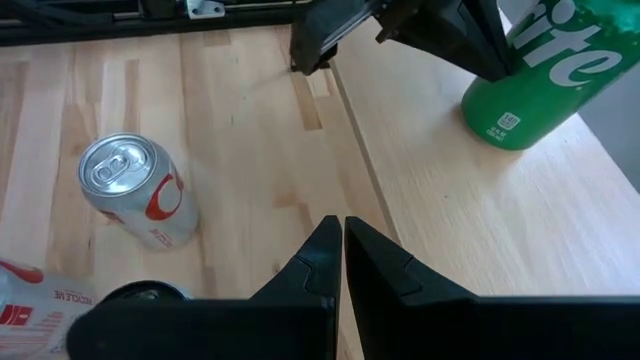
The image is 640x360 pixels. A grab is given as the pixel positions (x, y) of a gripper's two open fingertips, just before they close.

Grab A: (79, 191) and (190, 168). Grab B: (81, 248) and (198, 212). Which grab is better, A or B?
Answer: A

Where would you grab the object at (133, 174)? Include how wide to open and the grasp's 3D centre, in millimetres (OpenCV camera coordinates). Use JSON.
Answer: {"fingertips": [[86, 221], [183, 154]], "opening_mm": 86, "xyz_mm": [-144, 8, 258]}

